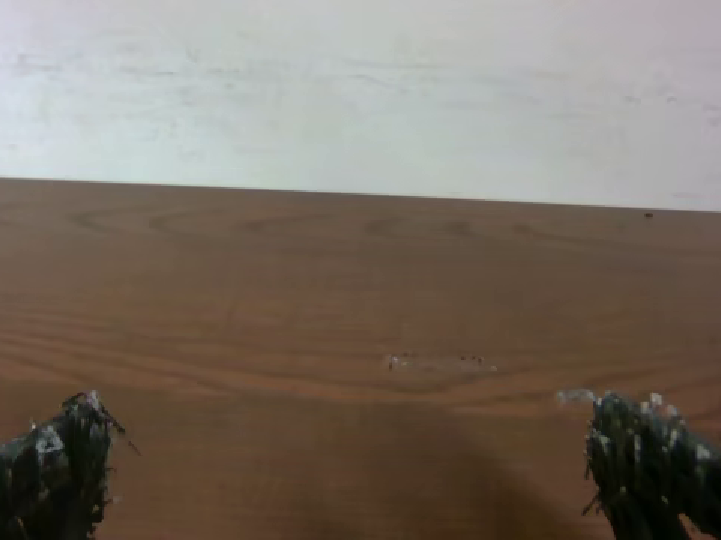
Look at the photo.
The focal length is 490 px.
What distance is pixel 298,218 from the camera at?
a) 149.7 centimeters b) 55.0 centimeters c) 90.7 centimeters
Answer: b
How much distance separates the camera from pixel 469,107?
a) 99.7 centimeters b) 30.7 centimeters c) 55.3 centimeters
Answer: c
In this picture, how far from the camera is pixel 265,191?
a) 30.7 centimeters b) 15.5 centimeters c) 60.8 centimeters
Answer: c
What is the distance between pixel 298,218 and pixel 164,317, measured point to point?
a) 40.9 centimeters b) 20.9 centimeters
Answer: b
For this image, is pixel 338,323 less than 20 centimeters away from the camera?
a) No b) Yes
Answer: a
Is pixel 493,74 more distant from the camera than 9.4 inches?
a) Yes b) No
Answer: a
